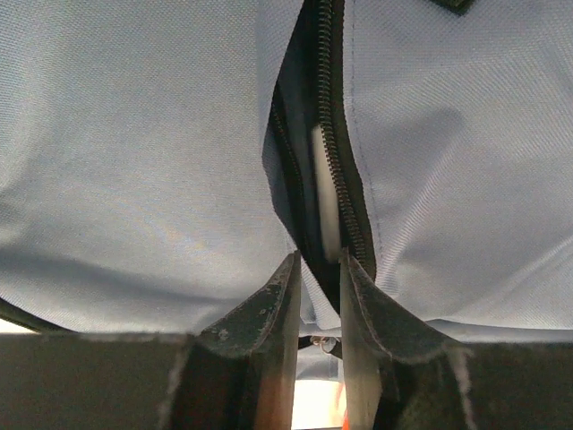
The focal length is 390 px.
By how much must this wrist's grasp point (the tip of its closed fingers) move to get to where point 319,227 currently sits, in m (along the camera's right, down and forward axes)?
(0.000, -0.012, 0.002)

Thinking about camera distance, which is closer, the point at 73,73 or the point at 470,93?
the point at 470,93

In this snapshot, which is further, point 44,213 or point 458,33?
point 44,213

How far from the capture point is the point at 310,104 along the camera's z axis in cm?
12.7

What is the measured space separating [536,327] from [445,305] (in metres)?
0.059

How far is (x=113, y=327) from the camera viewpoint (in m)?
0.240

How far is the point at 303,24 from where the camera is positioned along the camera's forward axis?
0.375ft

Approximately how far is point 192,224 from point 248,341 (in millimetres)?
149

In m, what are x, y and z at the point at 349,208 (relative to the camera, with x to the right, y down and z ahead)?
(0.024, -0.003, 0.144)

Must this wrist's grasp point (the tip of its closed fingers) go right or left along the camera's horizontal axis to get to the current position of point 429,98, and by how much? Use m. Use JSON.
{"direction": "right", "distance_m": 0.038}

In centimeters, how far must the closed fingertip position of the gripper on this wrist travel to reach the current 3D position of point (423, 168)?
5.6

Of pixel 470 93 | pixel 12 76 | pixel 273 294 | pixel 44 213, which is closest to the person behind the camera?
pixel 273 294

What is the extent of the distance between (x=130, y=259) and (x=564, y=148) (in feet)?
0.722

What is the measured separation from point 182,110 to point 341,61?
0.086m

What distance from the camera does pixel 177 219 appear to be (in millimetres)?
211

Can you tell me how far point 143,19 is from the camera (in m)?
0.155

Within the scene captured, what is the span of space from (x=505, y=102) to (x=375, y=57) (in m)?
0.054

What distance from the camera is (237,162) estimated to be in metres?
0.190

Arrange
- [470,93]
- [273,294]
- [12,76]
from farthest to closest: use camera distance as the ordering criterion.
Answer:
[12,76] → [470,93] → [273,294]

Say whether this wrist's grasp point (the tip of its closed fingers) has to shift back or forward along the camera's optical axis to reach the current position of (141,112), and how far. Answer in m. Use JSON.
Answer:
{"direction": "forward", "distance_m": 0.029}

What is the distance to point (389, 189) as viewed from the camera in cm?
15.8

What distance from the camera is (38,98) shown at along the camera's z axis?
0.171 metres

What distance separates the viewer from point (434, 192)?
162 mm

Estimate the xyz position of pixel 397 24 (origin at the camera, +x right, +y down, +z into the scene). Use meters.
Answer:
(0.035, -0.060, 0.117)

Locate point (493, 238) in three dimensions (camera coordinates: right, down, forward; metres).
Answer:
(0.101, 0.012, 0.179)

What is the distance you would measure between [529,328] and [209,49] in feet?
0.727
